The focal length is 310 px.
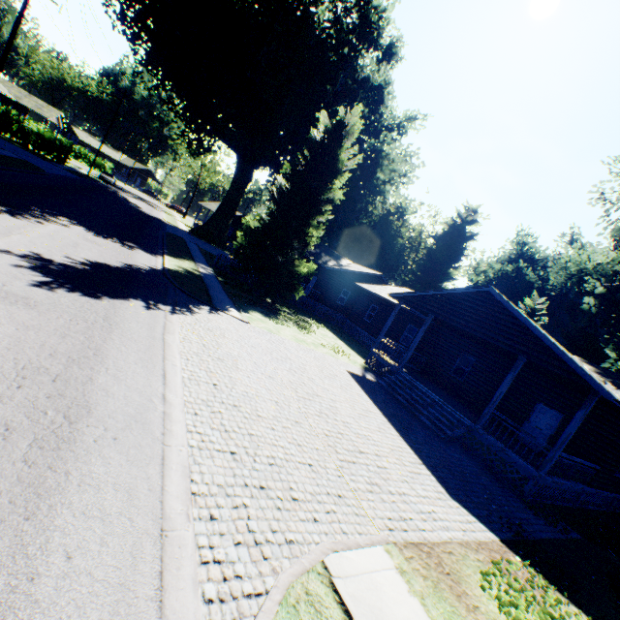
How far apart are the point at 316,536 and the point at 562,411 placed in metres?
15.9

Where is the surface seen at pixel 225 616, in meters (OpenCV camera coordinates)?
(-0.82, 2.96, 2.99)

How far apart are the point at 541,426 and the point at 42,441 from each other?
19.1 metres

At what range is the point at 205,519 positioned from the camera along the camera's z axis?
381 centimetres

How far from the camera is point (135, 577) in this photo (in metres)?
2.91

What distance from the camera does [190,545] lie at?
3.44 metres

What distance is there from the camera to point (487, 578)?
18.3ft

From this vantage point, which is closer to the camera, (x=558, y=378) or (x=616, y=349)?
(x=558, y=378)

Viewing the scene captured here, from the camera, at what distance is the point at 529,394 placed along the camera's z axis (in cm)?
1614

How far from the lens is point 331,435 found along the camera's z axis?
7.80 meters

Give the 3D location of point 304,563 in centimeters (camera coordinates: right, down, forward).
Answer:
(-7, 317, 388)

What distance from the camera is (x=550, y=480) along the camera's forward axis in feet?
35.5

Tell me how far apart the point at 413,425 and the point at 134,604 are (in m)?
11.3

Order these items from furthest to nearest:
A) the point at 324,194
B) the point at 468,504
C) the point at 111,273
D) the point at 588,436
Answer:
1. the point at 324,194
2. the point at 588,436
3. the point at 111,273
4. the point at 468,504

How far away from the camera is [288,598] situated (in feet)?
11.1

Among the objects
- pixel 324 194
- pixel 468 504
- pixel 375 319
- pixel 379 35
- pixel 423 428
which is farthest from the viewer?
pixel 379 35

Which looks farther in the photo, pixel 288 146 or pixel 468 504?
pixel 288 146

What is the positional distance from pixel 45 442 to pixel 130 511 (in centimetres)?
135

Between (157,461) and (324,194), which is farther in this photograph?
(324,194)

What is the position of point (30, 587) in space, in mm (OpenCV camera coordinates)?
(-2243, 2228, 2488)

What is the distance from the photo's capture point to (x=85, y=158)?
219 ft

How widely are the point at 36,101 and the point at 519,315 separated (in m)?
78.3

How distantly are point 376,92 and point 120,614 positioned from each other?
2107 inches
